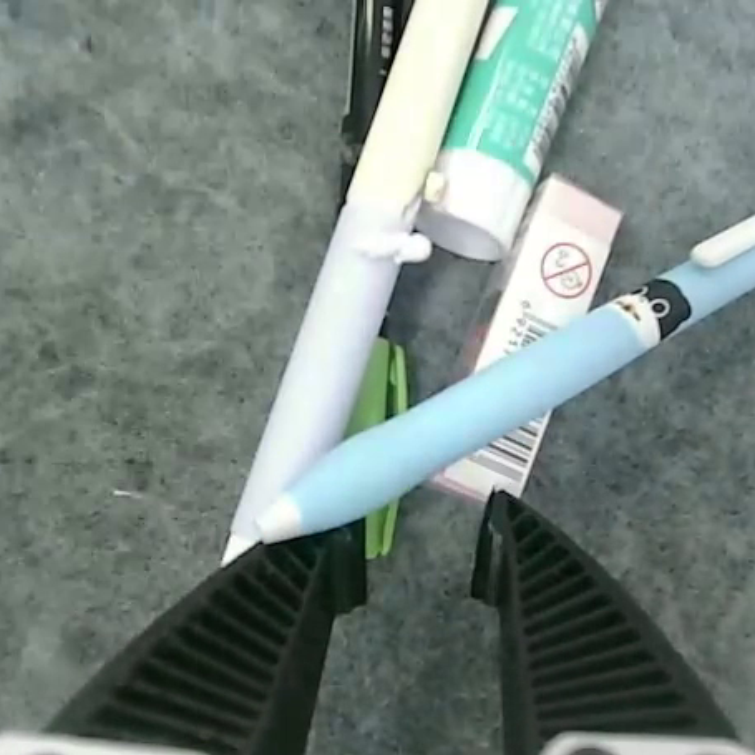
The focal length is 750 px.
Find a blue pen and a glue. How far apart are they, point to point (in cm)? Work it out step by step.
Blue pen: at (576, 357), depth ≈ 12.1 cm
Glue: at (520, 100), depth ≈ 12.7 cm
Gap in the image plane ≈ 4.5 cm
Depth gap = 12.7 − 12.1 = 0.6 cm
Total distance = √(gap in the image plane² + depth gap²) = √(4.5² + 0.6²) = 4.5 cm
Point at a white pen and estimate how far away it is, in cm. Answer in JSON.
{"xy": [345, 316], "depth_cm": 11.7}
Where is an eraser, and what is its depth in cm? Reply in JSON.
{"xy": [561, 249], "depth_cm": 12.9}
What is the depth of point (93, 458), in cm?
12.9
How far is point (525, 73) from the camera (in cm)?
12.8
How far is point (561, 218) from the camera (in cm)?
13.0
